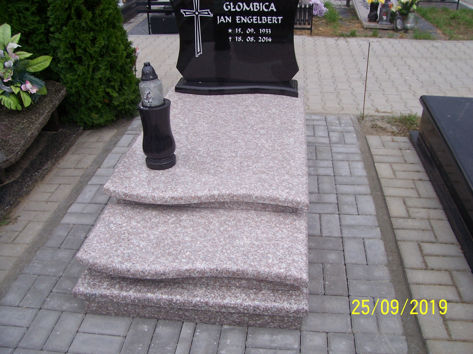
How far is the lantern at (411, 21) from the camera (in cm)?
612.6
